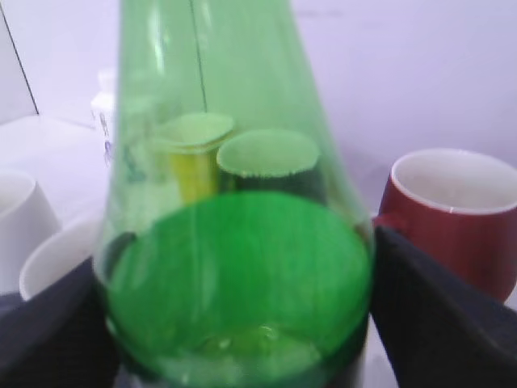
Is the tool tip left of the white cup at <27, 217>? Reply YES or NO.
NO

Still short of the small white bottle at <105, 101> after the jaws advance 400 millimetres straight ahead? Reply YES or NO.
NO

Align with the red mug at <439, 210>: left or right?
right

Guess how far the red mug at <439, 210> is from the lens. In millimeters, please. Spell it out.
two hundred thirty-three millimetres

what sideways move puts the gripper in line with the small white bottle at <105, 101>, in millimeters? Spell it out.
left by one hundred forty-four millimetres

Question for the scene: gripper goes 300 millimetres ahead in its facing direction — is the white cup at <27, 217> still beyond it? Reply YES or NO.
NO

